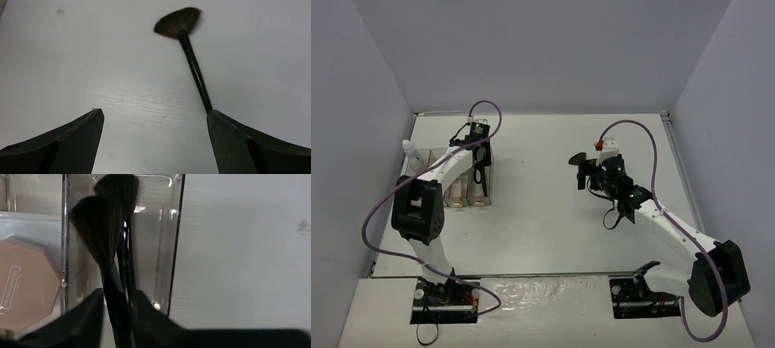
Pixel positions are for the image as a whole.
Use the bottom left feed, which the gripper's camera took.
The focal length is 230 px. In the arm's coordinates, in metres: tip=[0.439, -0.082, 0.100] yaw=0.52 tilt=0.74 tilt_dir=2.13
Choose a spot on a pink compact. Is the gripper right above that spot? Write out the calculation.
Pink compact: pixel (9, 287)
Spot straight below the gripper: (125, 273)
Gap right in the image ≈ -0.079 m
Gap up in the image ≈ 0.000 m
Image right, in the arm's axes = (cos(yaw), sin(yaw)) = (cos(0.52), sin(0.52)) = (0.868, 0.497)
Image up, in the arm's axes = (-sin(yaw), cos(yaw)) = (-0.497, 0.868)
Move = gap right × image right + gap up × image up = -0.079 × (0.868, 0.497) + 0.000 × (-0.497, 0.868) = (-0.069, -0.039) m
Target = tip + move = (0.439, -0.082) + (-0.069, -0.039) = (0.370, -0.121) m
Distance to move = √((-0.069)² + (-0.039)²) = 0.079 m
Lined up (within 0.02 m)? 0.079 ≥ 0.02, so no
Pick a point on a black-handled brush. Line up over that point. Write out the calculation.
Black-handled brush: pixel (99, 228)
Spot straight below the gripper: (125, 273)
Gap right in the image ≈ -0.012 m
Gap up in the image ≈ 0.041 m
Image right, in the arm's axes = (cos(yaw), sin(yaw)) = (cos(0.52), sin(0.52)) = (0.868, 0.497)
Image up, in the arm's axes = (-sin(yaw), cos(yaw)) = (-0.497, 0.868)
Move = gap right × image right + gap up × image up = -0.012 × (0.868, 0.497) + 0.041 × (-0.497, 0.868) = (-0.031, 0.030) m
Target = tip + move = (0.439, -0.082) + (-0.031, 0.030) = (0.408, -0.052) m
Distance to move = √((-0.031)² + 0.030²) = 0.043 m
Lined up before the move (within 0.02 m)? 0.043 ≥ 0.02, so no
